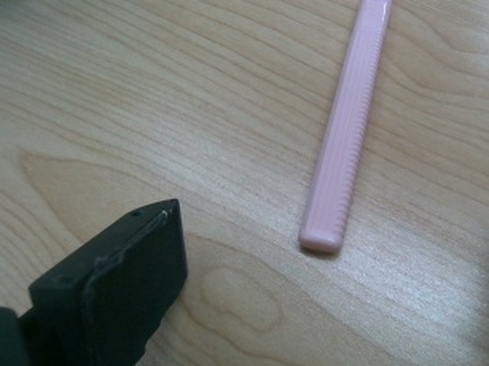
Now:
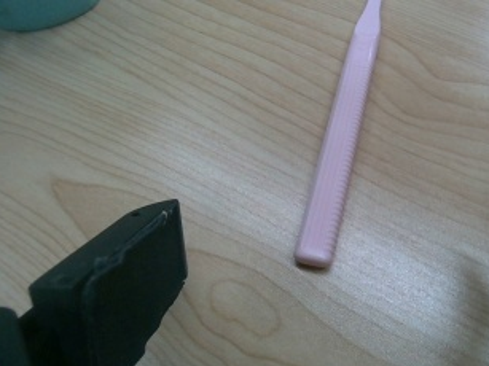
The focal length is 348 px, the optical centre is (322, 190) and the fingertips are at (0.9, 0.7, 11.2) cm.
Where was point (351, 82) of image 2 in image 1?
[360, 56]
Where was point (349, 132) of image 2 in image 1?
[359, 108]
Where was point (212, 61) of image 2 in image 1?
[206, 28]
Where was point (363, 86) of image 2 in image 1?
[373, 62]
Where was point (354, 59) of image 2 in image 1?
[363, 32]
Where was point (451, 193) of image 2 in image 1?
[474, 171]
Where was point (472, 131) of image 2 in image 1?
out of view
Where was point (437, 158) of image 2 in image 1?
[457, 133]
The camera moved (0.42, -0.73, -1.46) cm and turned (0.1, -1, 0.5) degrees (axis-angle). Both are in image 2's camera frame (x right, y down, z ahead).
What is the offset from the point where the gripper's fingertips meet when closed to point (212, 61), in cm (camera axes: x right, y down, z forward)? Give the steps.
In image 1: (206, 28)
Lens distortion: small
Corrected for the turn = (206, 28) rotated by (-0.1, 1, -0.5) degrees = (211, 31)
Parallax in y = 31 - 61 = -30 px
Pixels from centre = 31 - 190 = -159 px
Depth = (focal length * move down - pixels from centre * move ahead) / parallax = (348 * (-0.73) - (-159) * (-1.46)) / (-30) = (-254.04 - 232.14) / (-30) = -486.18 / (-30) = 16.2 cm
Right of the camera = (x - centre x) * depth / focal length = (212 - 322) * 16.2 / 348 = -5.1 cm
Down from the camera = (y - centre y) * depth / focal length = (61 - 190) * 16.2 / 348 = -6.0 cm
From the fingertips = (right, down, depth) - fingertips = (-5.1, -6.0, 16.2) - (0.9, 0.7, 11.2) = (-6.0, -6.7, 5.0) cm
Between the fingers? no
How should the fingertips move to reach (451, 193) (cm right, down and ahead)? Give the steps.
In image 1: (474, 171)
Lens distortion: small
Corrected for the turn = (474, 171) rotated by (-0.1, 1, -0.5) degrees = (481, 170)
Parallax in x = 481 - 451 = 30 px
Pixels from centre = 481 - 322 = 159 px
Depth = (focal length * move right - pixels from centre * move ahead) / parallax = (348 * 0.42 - 159 * (-1.46)) / 30 = (146.16 - (-232.14)) / 30 = 378.3 / 30 = 12.6 cm
Right of the camera = (x - centre x) * depth / focal length = (451 - 322) * 12.6 / 348 = 4.7 cm
Down from the camera = (y - centre y) * depth / focal length = (193 - 190) * 12.6 / 348 = 0.1 cm
From the fingertips = (right, down, depth) - fingertips = (4.7, 0.1, 12.6) - (0.9, 0.7, 11.2) = (3.8, -0.6, 1.4) cm
Between the fingers? maybe
